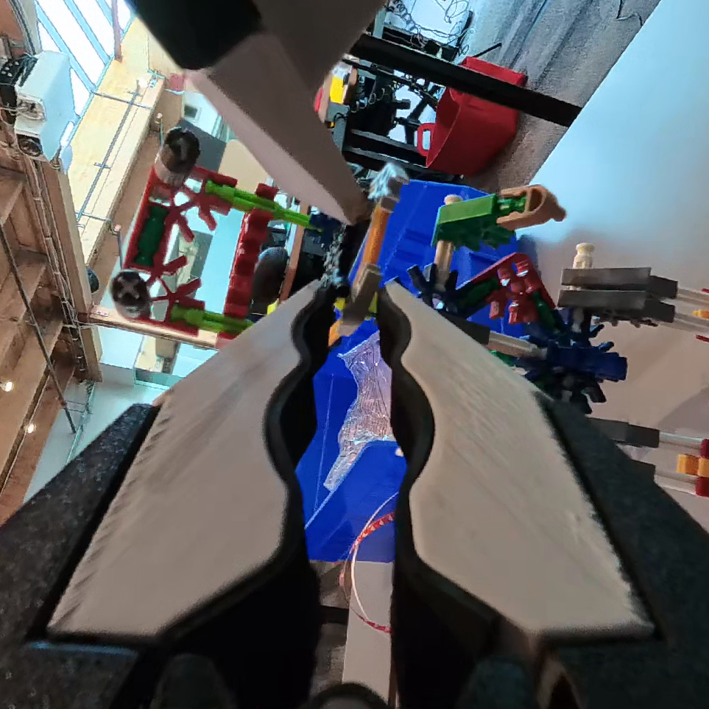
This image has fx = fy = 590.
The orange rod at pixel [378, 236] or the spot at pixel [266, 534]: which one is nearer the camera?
spot at pixel [266, 534]
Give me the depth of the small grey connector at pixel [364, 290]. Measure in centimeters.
14.0
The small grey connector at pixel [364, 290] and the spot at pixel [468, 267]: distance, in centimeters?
26.2
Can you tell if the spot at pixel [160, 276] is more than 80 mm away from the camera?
Yes.
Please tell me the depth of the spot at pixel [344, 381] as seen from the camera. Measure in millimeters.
650
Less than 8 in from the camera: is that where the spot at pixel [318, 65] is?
Yes.
